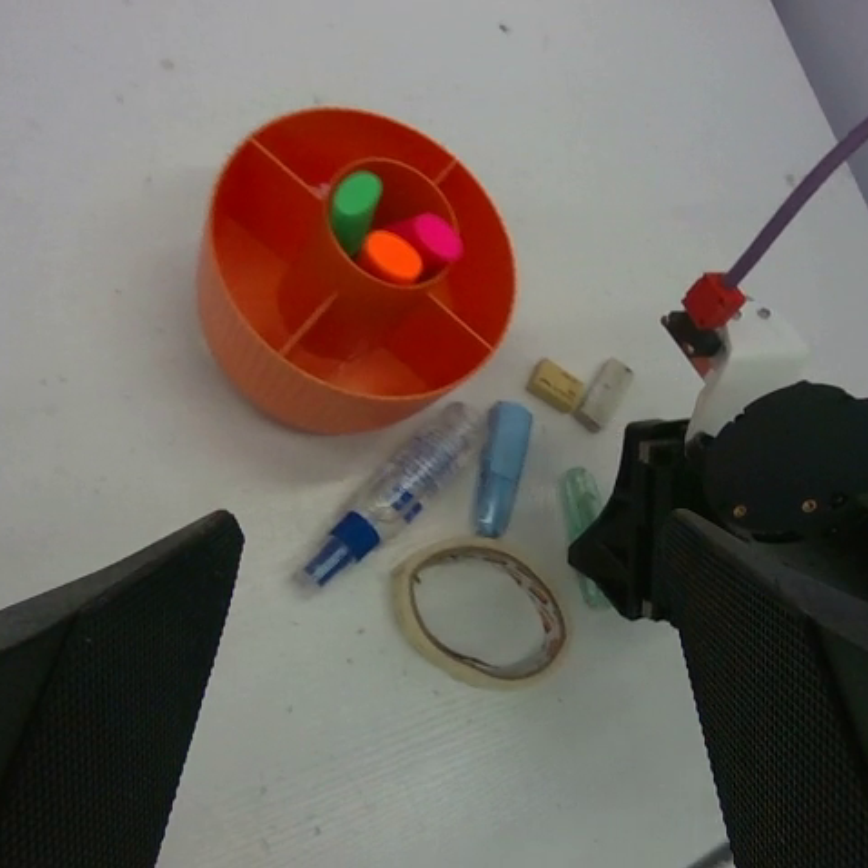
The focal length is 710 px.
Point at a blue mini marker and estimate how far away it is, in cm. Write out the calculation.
Position in the image: (505, 465)
Edges: (487, 535), (514, 402)
Size in pixels = √((514 − 487)² + (535 − 402)²) = 136 px
True size ≈ 8.4 cm
Depth = focal length × true size ÷ size in pixels = 710 × 8.4 ÷ 136 = 43.9 cm
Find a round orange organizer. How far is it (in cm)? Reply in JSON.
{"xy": [249, 344], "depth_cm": 30.4}
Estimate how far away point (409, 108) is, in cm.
48.8
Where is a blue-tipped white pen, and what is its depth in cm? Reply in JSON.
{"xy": [389, 493], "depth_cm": 37.9}
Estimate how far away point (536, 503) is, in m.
0.434
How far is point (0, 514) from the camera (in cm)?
31.4
